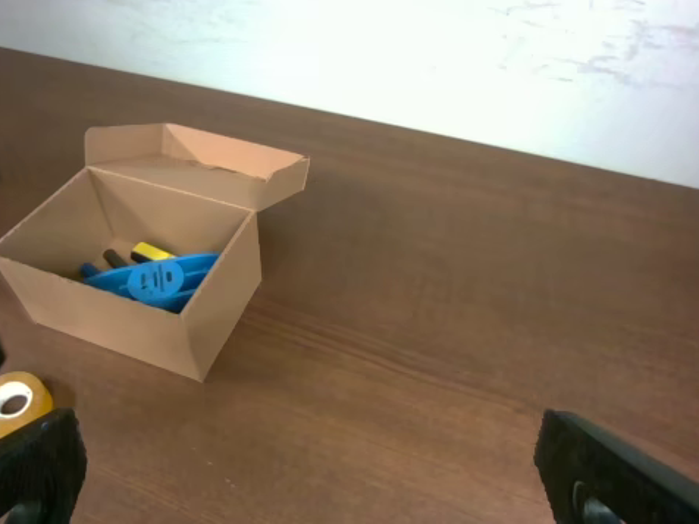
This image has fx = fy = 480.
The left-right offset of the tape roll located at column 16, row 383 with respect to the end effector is 0.26 m left.
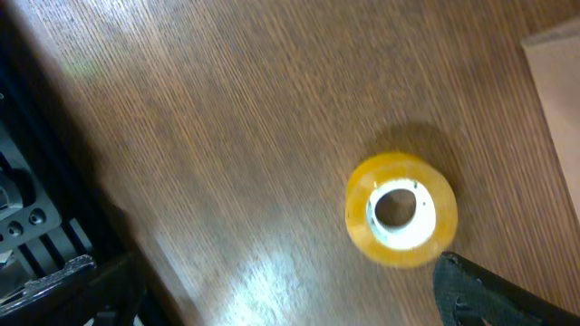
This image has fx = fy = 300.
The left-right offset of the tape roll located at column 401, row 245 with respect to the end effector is 0.06 m right.
